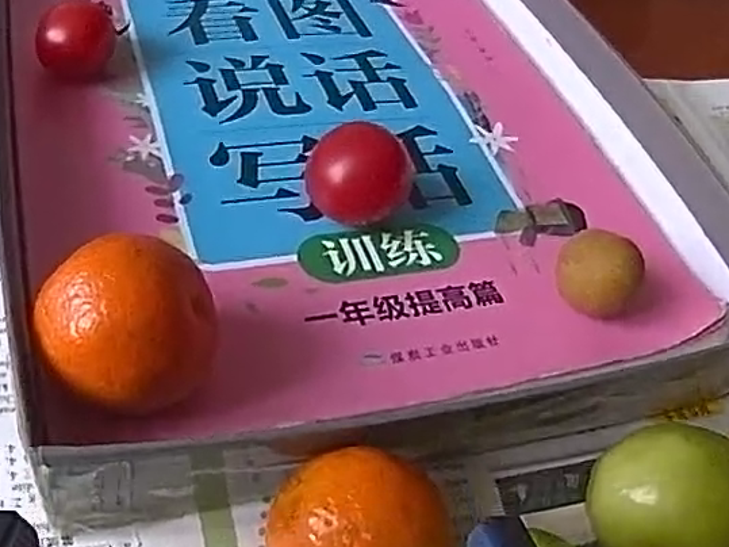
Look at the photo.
Between the orange and the tomato, the one that comes first in depth is the orange.
Measured point to point, the orange seen at [123, 318] and the tomato seen at [356, 169] are 3.7 inches apart.
From the image, the width of the orange is estimated at 1.7 inches.
For the tomato, the width is 1.3 inches.
